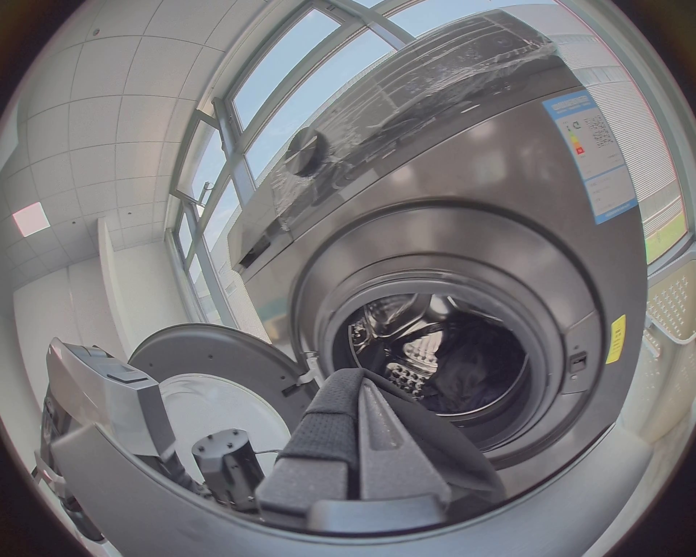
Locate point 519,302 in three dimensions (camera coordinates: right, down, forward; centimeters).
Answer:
(15.9, 2.3, 13.6)

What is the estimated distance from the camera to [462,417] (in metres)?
0.262

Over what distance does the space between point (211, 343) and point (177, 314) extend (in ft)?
12.307

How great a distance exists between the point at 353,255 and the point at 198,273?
3.473 meters

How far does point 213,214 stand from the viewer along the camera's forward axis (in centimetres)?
192.1

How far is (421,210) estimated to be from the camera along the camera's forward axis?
0.161m

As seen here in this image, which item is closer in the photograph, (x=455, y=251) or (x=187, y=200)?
(x=455, y=251)

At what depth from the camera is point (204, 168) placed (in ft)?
5.685

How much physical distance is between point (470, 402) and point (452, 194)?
356mm

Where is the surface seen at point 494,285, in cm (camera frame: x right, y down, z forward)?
(13.4, 0.7, 14.7)

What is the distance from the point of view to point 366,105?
0.147 metres

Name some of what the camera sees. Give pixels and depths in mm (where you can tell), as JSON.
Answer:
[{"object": "black garment", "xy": [436, 435]}, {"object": "basket", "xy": [676, 337]}, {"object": "drum", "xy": [407, 341], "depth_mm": 541}]

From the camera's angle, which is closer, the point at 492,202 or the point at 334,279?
the point at 492,202

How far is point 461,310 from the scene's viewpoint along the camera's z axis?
43.4cm

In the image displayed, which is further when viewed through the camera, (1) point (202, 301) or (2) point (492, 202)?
(1) point (202, 301)

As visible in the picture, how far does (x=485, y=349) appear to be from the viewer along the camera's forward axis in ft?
0.974

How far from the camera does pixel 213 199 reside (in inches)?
69.87

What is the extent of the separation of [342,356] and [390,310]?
0.269 m
